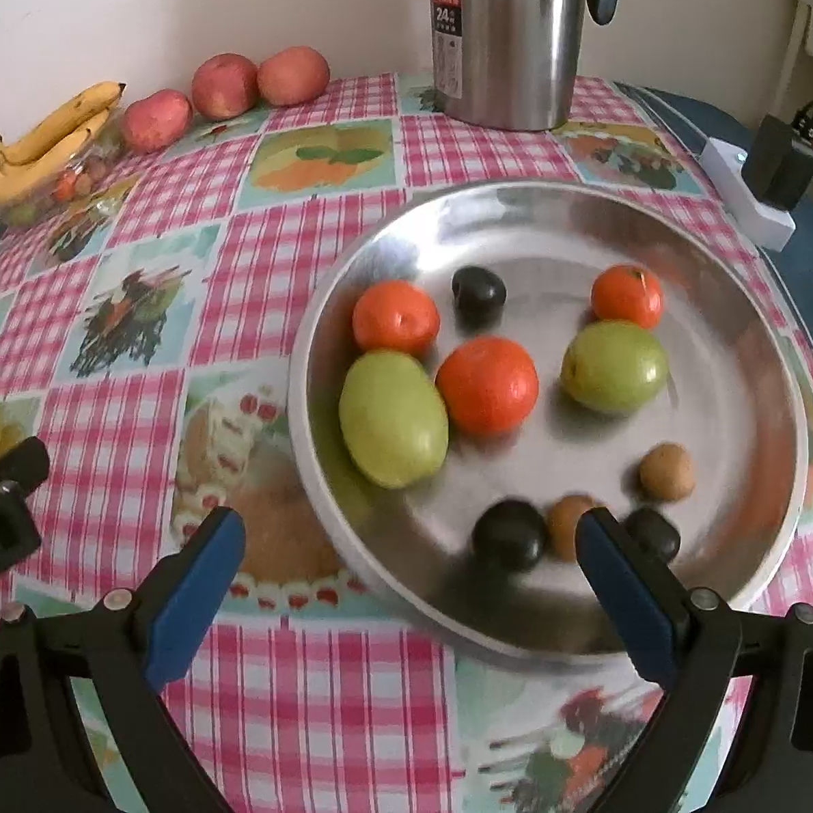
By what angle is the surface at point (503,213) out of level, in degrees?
56

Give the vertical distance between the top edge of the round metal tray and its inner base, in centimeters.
3.3

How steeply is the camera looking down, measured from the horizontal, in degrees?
65

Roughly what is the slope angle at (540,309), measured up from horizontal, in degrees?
1

